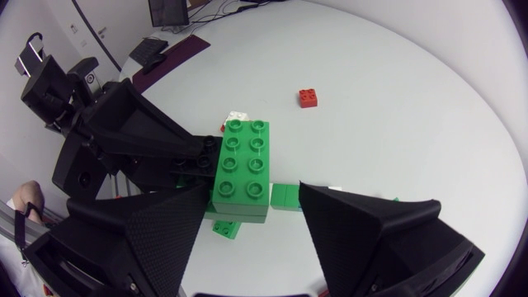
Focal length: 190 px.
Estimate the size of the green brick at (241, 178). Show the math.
Physical size ≈ 6.1 cm
Edges: (240, 214), (243, 121)
Size in the image = √((243 − 240)² + (214 − 121)²) = 93 px
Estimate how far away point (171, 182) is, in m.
0.143
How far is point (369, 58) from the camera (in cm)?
39.3
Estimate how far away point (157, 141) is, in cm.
10.5
